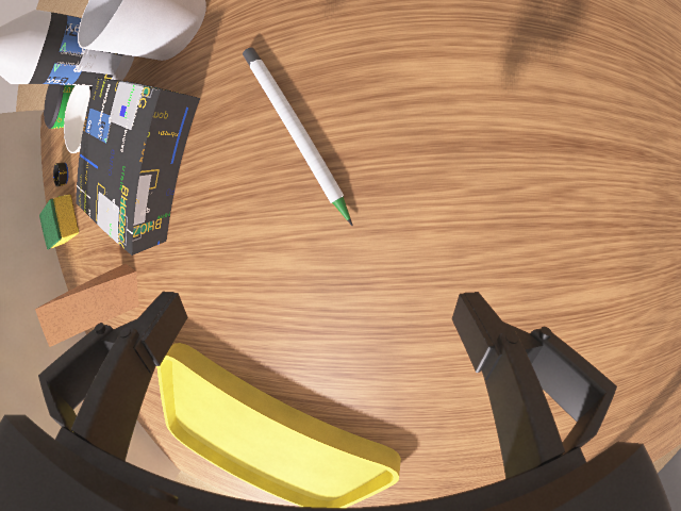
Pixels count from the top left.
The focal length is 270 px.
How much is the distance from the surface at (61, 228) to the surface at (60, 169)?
82 millimetres
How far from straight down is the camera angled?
22°
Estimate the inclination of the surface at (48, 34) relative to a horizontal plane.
89°
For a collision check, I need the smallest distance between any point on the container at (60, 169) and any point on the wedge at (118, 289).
184 millimetres
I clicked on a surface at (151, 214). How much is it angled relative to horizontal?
90°
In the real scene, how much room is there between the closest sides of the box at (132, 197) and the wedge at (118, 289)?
60 millimetres
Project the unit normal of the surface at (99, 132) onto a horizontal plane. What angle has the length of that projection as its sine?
0°
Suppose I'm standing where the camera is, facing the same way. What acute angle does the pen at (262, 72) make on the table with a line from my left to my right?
60°
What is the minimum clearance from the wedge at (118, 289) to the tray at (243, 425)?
61 millimetres
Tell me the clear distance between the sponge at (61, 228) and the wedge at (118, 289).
131 millimetres
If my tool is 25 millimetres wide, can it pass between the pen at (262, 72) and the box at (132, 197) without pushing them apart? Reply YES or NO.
YES
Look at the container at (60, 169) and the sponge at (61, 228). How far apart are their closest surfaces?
18 millimetres
